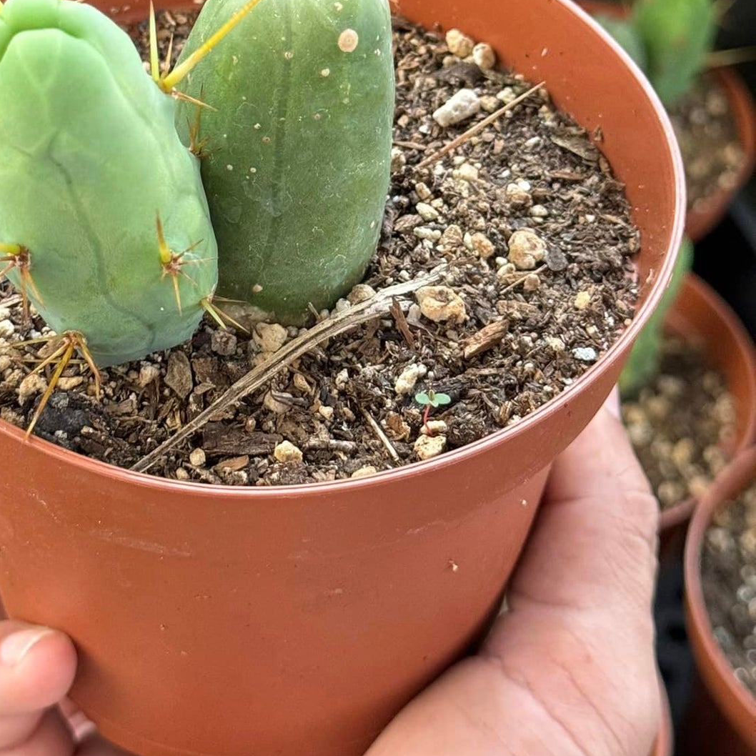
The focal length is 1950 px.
Question: Report the depth value at the wood stick in soil located at (288, 357).
Answer: 271mm.

Question: Depth to the pot rim located at (203, 489), please.
Answer: 244mm.

